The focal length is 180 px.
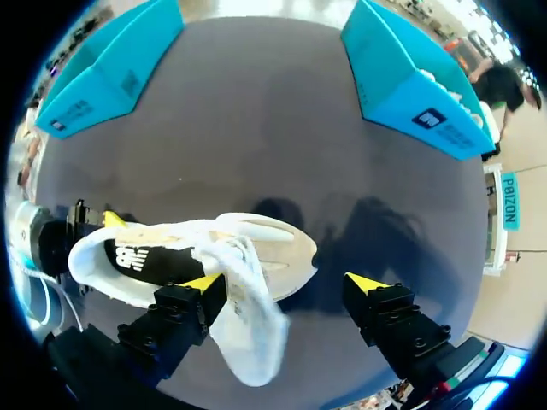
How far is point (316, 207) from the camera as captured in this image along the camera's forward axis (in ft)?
0.77

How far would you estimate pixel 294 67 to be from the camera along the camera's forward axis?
244 mm

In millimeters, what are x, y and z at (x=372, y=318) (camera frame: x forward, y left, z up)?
(70, -43, -53)

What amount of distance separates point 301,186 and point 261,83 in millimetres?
181

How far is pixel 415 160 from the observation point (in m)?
0.27

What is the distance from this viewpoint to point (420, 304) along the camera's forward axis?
26.1 centimetres

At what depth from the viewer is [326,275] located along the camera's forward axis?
9.16 inches

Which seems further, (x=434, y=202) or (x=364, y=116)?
(x=434, y=202)

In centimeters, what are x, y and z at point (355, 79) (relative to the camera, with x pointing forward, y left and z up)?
(25.8, -13.4, 24.8)

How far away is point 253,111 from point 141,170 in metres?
0.19

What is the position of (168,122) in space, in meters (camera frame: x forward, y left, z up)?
(0.208, 0.178, 0.133)

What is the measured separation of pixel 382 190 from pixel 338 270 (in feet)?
0.46

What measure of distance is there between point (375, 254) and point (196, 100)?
0.37m

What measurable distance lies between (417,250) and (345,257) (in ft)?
0.53

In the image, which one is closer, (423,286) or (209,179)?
(209,179)

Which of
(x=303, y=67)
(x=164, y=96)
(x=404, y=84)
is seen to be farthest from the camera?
(x=303, y=67)

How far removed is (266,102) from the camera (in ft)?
0.76

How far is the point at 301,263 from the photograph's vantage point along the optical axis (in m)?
0.17

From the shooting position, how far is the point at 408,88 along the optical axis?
0.15 meters

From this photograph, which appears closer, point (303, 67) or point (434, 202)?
point (303, 67)

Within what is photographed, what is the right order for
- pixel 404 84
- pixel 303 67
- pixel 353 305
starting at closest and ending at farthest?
pixel 353 305, pixel 404 84, pixel 303 67

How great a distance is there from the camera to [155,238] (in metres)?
0.16

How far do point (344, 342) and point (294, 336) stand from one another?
9.3cm
